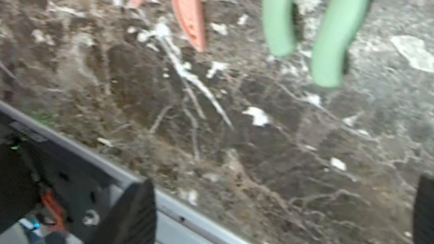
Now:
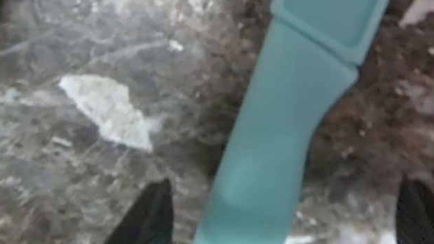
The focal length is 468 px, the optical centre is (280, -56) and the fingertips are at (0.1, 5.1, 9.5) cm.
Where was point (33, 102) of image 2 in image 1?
[378, 49]
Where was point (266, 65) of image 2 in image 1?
out of view
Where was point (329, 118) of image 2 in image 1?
out of view
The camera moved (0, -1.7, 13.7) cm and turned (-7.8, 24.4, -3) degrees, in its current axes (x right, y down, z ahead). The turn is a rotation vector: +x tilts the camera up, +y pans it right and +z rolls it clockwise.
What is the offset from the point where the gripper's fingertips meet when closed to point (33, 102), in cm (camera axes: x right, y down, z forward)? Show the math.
Match in image 1: (378, 49)
Lens distortion: small
Corrected for the turn = (378, 49) rotated by (7.8, -24.4, 3) degrees = (172, -17)
Parallax in x = 172 - 33 = 139 px
Pixels from centre = 172 - 280 = -108 px
Depth = (focal length * move right - pixels from centre * move ahead) / parallax = (468 * 0 - (-108) * 13.7) / 139 = (0 - (-1479.6)) / 139 = 1479.6 / 139 = 10.6 cm
Right of the camera ≈ -5.6 cm
Down from the camera ≈ 3.3 cm
Offset = (right, down, depth) - fingertips = (-5.6, 3.3, 10.6) - (0.1, 5.1, 9.5) = (-5.7, -1.8, 1.1) cm
Would the fingertips close on that exact spot? no
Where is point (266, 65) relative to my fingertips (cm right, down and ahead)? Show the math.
Match in image 1: out of view, so can't triangulate
Depth ≈ 8.8 cm
Right of the camera ≈ -0.3 cm
Down from the camera ≈ 2.1 cm
Offset = (right, down, depth) - fingertips = (-0.3, 2.1, 8.8) - (0.1, 5.1, 9.5) = (-0.4, -3.0, -0.7) cm
Would the fingertips close on that exact spot? no
